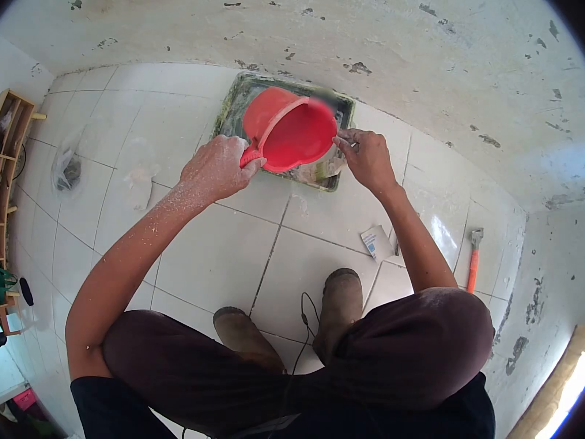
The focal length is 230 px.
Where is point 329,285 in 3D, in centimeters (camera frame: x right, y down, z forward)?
(9.4, 16.6, 55.0)

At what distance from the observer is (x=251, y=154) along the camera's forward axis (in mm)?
344

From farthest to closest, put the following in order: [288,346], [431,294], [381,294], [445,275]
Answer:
[381,294] > [288,346] > [445,275] > [431,294]

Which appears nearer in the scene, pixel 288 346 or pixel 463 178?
pixel 288 346

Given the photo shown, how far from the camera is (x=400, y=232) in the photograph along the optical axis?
341mm

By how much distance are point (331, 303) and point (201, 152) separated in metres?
0.438

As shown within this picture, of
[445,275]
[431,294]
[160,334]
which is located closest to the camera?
[431,294]

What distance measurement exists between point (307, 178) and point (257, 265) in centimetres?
26.3

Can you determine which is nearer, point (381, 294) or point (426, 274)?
point (426, 274)

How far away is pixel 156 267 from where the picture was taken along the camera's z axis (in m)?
0.566

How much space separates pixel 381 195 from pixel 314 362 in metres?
0.413

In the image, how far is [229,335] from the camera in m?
0.504

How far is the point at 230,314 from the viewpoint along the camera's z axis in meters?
0.523

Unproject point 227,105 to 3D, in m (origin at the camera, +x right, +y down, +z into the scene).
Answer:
(-0.172, -0.308, 0.530)

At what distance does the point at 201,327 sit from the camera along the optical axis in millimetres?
561

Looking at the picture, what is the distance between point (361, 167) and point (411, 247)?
0.155 m

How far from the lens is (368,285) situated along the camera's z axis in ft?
1.936

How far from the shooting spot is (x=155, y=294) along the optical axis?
1.851 feet

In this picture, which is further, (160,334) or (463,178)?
(463,178)

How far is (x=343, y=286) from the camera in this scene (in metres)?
0.517

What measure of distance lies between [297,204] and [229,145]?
32.9cm

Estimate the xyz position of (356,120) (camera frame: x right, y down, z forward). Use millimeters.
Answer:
(194, -294, 611)

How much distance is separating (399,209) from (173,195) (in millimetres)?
329
